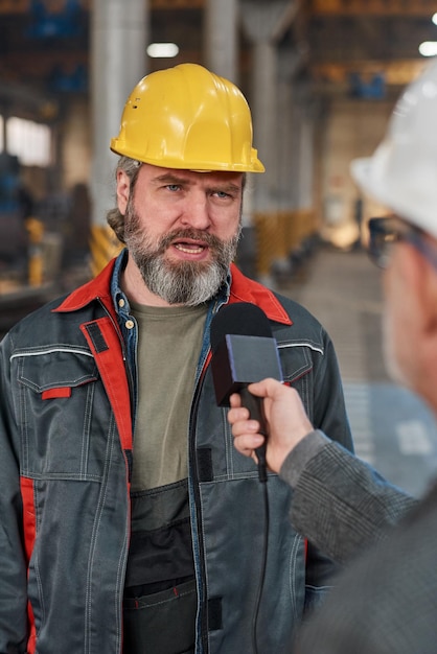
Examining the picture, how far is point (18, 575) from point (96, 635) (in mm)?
265

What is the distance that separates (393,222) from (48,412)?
4.12 ft

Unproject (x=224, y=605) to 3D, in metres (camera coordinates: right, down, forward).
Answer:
(0.01, 0.65, 2.08)

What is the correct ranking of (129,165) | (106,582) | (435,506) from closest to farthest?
(435,506), (106,582), (129,165)

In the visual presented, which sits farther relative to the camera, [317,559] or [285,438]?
[317,559]

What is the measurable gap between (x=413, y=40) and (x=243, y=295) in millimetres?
24302

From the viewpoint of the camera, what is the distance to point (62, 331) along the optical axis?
2240 millimetres

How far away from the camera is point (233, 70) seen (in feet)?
45.2

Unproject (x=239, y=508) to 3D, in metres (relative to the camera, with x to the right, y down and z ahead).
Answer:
(0.05, 0.43, 2.12)

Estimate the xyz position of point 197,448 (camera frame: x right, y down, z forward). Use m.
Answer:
(-0.05, 0.29, 2.09)

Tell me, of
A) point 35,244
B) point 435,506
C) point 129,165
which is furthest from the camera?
point 35,244

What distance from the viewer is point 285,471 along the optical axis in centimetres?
144

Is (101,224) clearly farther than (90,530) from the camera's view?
Yes

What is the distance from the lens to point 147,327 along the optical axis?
7.54 feet

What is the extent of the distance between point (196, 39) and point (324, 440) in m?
23.2

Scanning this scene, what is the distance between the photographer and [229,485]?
2.11 meters

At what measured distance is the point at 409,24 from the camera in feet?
80.4

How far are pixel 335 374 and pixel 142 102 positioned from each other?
903 millimetres

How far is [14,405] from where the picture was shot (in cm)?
221

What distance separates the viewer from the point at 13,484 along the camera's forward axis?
2188mm

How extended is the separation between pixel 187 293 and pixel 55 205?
20020mm

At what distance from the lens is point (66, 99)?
110ft

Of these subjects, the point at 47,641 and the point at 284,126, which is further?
the point at 284,126
